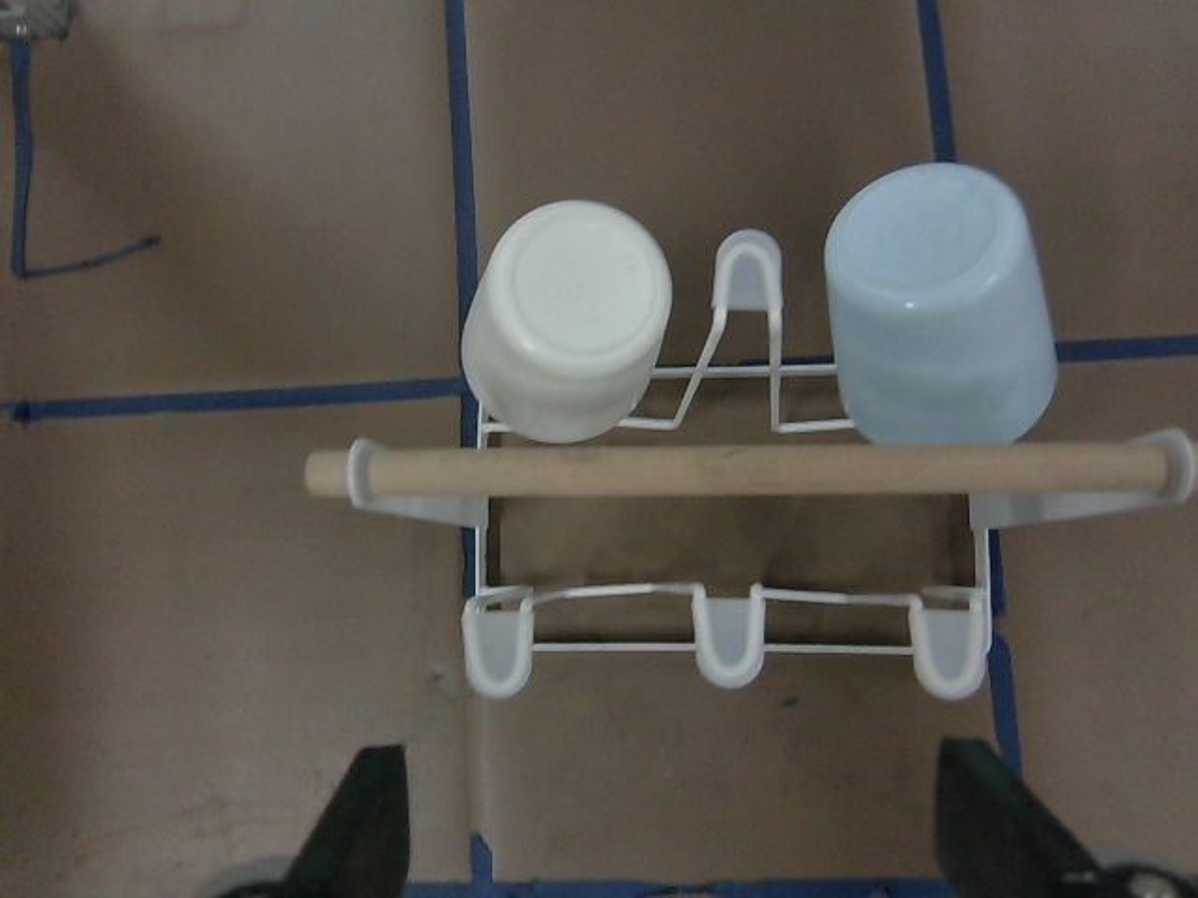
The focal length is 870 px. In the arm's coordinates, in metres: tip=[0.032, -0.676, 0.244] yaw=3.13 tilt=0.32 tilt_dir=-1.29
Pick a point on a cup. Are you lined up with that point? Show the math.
Cup: pixel (568, 317)
Going straight down, the gripper lands at: (686, 678)
Error right in the picture ≈ -0.028 m
Error up in the picture ≈ 0.118 m
Picture right, in the arm's axes = (cos(yaw), sin(yaw)) = (cos(3.13), sin(3.13)) = (-1.000, 0.012)
Picture up, in the arm's axes = (-sin(yaw), cos(yaw)) = (-0.012, -1.000)
Move = error right × picture right + error up × picture up = -0.028 × (-1.000, 0.012) + 0.118 × (-0.012, -1.000) = (0.027, -0.118) m
Target = tip + move = (0.032, -0.676) + (0.027, -0.118) = (0.059, -0.794) m
Length of the move = √(0.027² + (-0.118)²) = 0.121 m
Lined up (within 0.02 m)? 0.121 ≥ 0.02, so no
